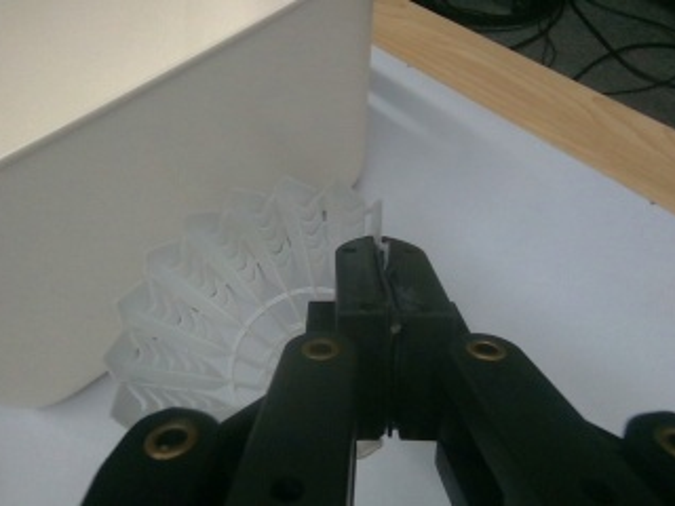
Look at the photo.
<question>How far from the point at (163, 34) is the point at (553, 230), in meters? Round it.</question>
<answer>0.29 m</answer>
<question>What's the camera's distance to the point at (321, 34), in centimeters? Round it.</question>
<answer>18 cm</answer>
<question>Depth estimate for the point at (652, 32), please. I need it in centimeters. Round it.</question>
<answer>141 cm</answer>
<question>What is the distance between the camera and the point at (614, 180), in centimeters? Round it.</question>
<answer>32 cm</answer>
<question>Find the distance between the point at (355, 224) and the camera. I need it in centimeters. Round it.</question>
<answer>15 cm</answer>
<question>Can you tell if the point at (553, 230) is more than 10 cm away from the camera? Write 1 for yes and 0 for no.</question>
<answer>1</answer>
